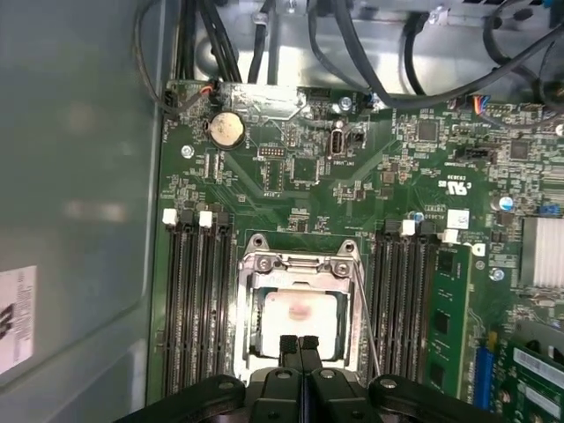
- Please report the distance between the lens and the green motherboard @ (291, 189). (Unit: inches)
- 8.4 inches from the camera.
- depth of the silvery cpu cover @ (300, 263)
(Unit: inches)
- Roughly 8.2 inches.
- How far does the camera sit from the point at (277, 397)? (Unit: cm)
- It's about 9.6 centimetres away.
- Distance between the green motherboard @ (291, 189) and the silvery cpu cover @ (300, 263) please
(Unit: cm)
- Approximately 4.4 centimetres.
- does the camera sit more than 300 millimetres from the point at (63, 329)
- nope
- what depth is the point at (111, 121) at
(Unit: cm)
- Maybe 15.3 centimetres.
